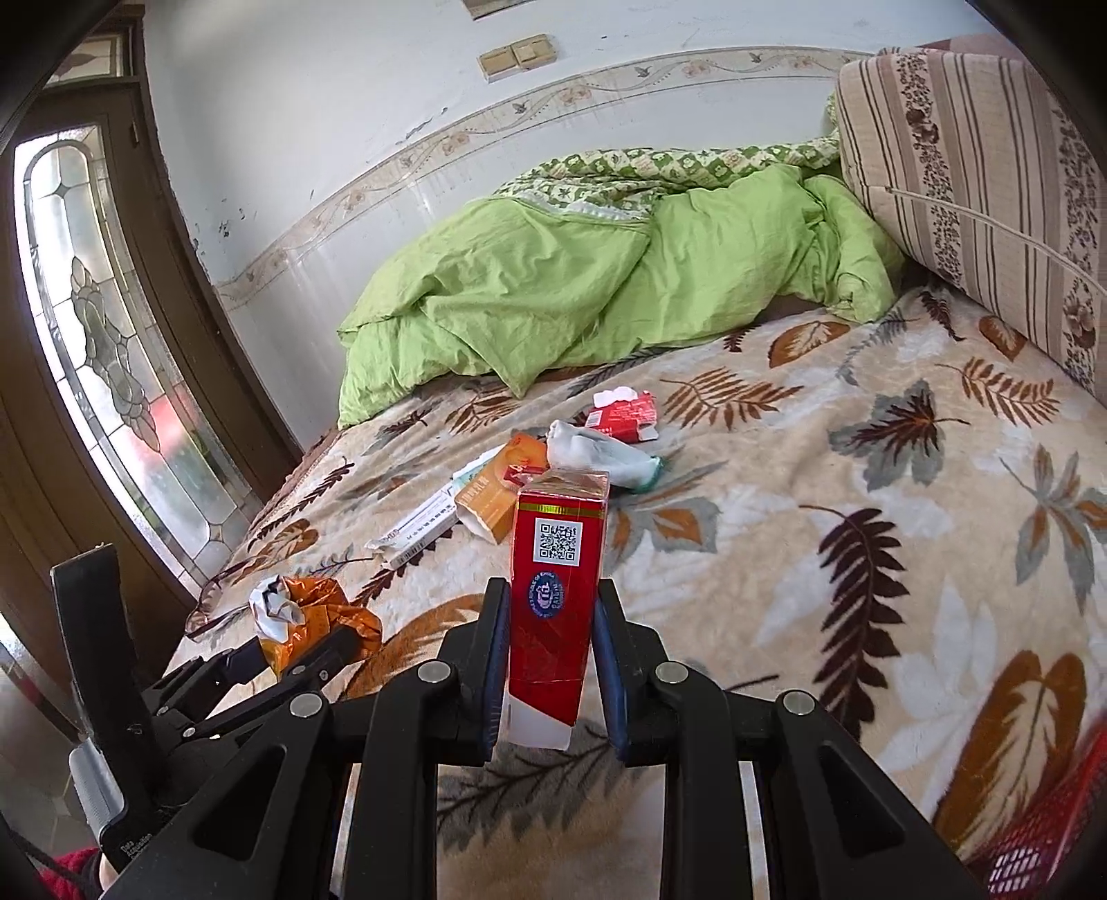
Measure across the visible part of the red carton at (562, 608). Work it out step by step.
True size ≈ 2.2 cm
Edge pixels: (511, 603), (592, 612)
Apparent size = sqrt((592 - 511)^2 + (612 - 603)^2) = 81 px
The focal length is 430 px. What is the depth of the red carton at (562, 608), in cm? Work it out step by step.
Depth = focal length * true size / apparent size = 430 * 2.2 / 81 = 11.7 cm
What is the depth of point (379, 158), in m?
0.761
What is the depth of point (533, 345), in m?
0.613
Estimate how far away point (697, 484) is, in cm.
33.5
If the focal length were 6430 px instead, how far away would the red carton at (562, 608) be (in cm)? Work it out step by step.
Depth = focal length * true size / apparent size = 6430 * 2.2 / 81 = 174.6 cm
